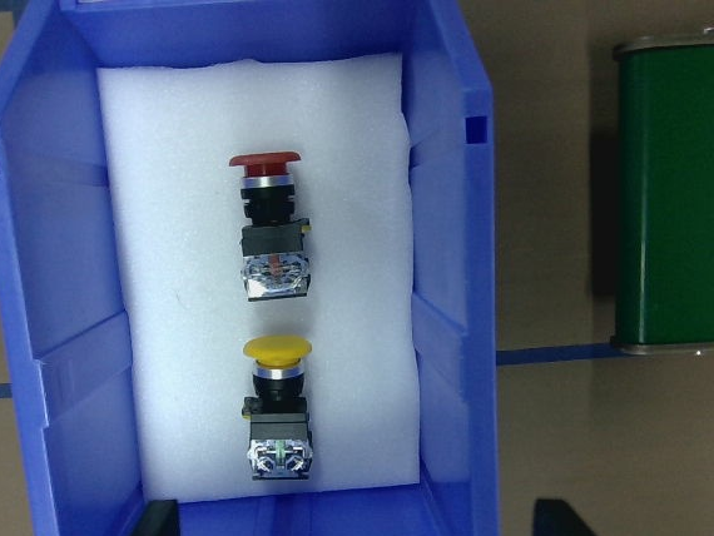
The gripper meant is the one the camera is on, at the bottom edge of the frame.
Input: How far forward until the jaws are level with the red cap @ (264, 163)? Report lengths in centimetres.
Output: The red cap @ (264, 163) is 15.3 centimetres ahead.
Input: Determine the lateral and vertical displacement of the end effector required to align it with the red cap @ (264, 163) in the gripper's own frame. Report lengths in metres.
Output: Move 0.040 metres to the left and 0.113 metres up.
